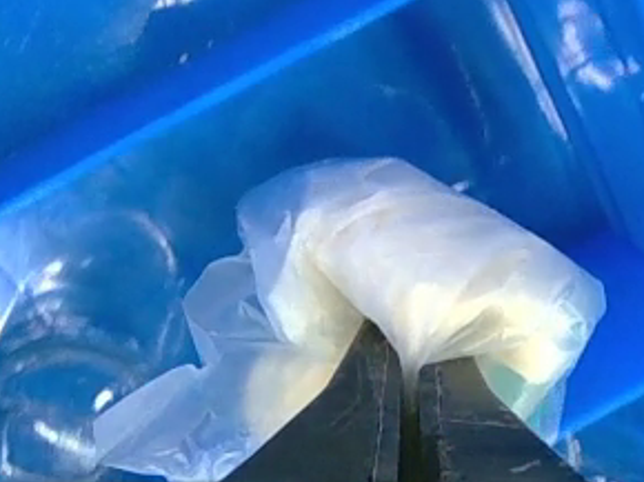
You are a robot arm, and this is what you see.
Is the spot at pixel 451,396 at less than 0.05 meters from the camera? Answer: no
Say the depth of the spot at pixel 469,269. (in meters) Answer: 0.126
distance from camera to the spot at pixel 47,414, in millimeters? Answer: 195
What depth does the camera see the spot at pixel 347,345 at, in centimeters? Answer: 13.8
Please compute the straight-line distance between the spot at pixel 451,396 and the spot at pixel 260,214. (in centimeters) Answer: 6.6
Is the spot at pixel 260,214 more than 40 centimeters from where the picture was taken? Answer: no
